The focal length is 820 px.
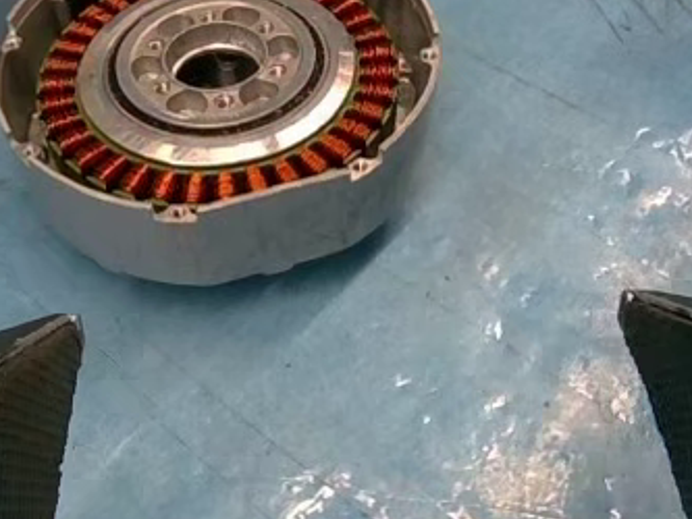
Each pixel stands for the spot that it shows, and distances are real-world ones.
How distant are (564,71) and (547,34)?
0.015m

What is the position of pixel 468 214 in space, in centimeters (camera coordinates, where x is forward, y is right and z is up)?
(19.2, 2.8, 1.0)

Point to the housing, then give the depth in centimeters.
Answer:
(213, 123), 16.4 centimeters

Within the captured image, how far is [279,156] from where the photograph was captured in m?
0.163

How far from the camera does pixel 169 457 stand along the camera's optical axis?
5.97 inches

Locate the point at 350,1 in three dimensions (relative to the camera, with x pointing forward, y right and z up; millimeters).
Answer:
(187, 1, 60)

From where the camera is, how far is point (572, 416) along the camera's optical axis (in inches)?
6.53

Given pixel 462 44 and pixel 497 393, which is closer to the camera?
pixel 497 393

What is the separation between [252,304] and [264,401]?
0.074 ft

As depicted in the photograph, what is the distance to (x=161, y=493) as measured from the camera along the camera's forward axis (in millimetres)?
147

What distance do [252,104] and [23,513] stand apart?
10.5 centimetres

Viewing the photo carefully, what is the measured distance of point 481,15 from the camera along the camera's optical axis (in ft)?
0.764

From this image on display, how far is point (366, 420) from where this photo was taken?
160mm

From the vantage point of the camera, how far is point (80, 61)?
0.171 m

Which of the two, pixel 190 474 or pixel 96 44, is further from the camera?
pixel 96 44

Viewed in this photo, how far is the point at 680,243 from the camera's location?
0.629 ft

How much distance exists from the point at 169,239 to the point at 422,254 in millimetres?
60

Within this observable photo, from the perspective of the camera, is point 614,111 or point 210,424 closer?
point 210,424
